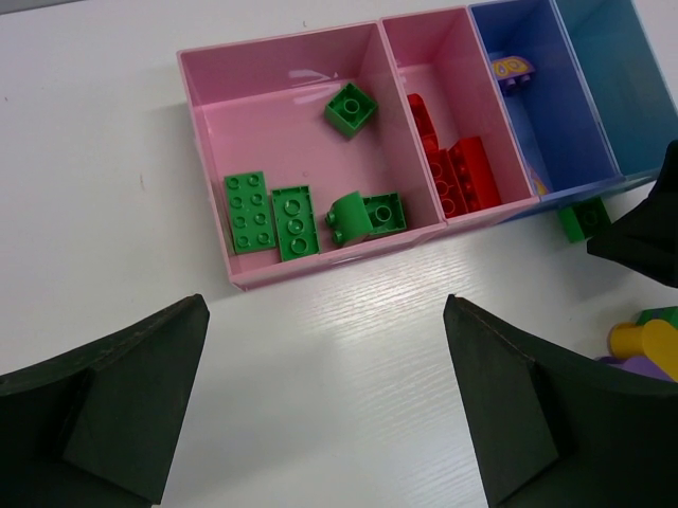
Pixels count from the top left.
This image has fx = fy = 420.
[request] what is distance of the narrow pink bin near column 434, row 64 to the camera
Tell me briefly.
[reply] That's 0.384 meters.
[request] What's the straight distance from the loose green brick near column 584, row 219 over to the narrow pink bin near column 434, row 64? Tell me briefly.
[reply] About 0.195 meters apart.
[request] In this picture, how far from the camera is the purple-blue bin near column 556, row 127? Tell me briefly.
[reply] 0.359 meters from the camera.
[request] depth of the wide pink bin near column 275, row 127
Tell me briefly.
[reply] Depth: 0.356 meters.
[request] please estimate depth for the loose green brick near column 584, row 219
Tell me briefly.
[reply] It's roughly 0.362 meters from the lens.
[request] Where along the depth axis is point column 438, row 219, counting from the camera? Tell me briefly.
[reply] Close to 0.288 meters.
